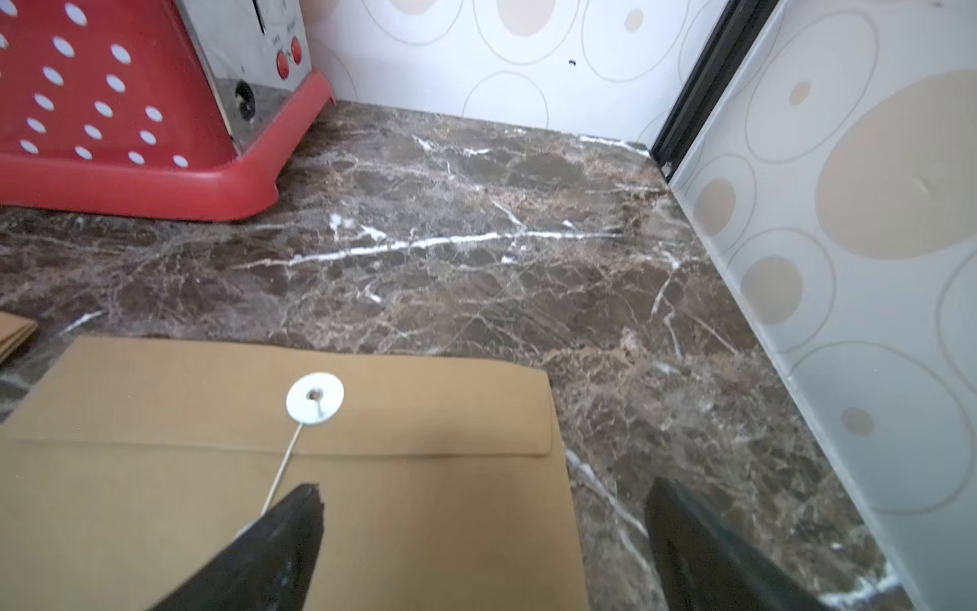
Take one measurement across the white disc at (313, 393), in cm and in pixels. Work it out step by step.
Real size ~ 2.4 cm
Opposite edges: (304, 376), (326, 419)
Apparent size = sqrt((326 - 304)**2 + (419 - 376)**2) = 48 px
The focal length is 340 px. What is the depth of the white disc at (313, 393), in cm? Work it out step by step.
Depth = focal length * real size / apparent size = 340 * 2.4 / 48 = 17.0 cm
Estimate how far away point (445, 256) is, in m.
0.24
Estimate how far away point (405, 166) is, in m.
0.30
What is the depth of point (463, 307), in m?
0.22
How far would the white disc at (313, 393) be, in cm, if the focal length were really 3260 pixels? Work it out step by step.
Depth = focal length * real size / apparent size = 3260 * 2.4 / 48 = 163.0 cm
